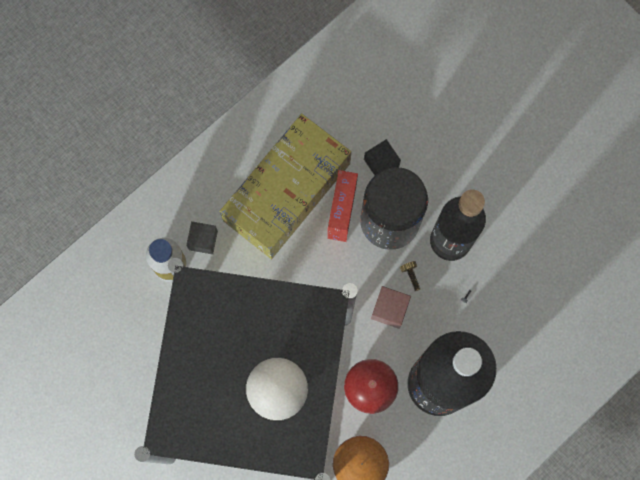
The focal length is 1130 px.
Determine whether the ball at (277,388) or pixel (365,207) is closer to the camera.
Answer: the ball at (277,388)
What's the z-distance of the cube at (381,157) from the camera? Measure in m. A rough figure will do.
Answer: roughly 1.6 m
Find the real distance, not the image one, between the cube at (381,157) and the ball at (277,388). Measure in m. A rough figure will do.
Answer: roughly 0.5 m
